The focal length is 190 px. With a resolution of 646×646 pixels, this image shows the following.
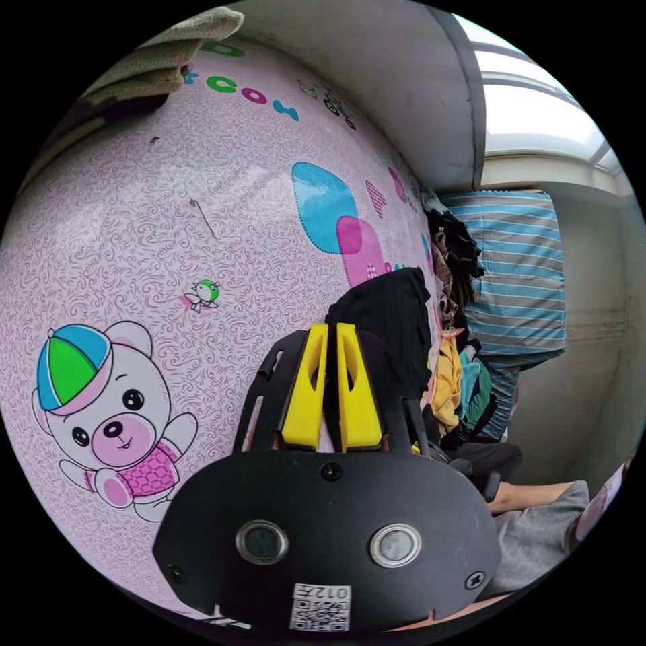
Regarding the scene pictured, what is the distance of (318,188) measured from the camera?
182 mm

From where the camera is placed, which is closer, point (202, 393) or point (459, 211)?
point (202, 393)

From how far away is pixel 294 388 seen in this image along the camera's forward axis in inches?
3.12

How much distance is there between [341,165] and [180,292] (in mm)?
281

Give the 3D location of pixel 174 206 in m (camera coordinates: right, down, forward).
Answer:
(-0.094, -0.075, 0.080)

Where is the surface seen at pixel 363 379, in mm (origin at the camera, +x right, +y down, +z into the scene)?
(17, 23, 83)

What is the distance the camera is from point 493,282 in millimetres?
865

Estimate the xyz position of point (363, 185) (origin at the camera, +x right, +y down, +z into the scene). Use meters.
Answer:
(0.066, -0.248, 0.270)

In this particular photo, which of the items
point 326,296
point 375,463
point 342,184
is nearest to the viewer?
point 375,463

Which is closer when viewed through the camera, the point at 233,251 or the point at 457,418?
the point at 233,251

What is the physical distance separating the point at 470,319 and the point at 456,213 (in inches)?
27.33

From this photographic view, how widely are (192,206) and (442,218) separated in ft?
3.500

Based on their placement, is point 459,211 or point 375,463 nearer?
point 375,463

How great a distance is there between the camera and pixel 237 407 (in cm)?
11.4

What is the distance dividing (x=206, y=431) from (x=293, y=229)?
17.0 centimetres

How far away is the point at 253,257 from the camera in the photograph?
12.6 cm

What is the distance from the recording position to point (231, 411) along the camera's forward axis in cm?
11.0

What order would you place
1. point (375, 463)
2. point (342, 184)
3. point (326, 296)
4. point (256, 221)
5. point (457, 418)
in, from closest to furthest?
point (375, 463) < point (256, 221) < point (326, 296) < point (342, 184) < point (457, 418)

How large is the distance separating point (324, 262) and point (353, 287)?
54 mm

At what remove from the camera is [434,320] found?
678 mm

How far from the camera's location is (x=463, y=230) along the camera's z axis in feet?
2.186

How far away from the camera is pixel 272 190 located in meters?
0.136

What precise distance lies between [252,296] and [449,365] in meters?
0.880
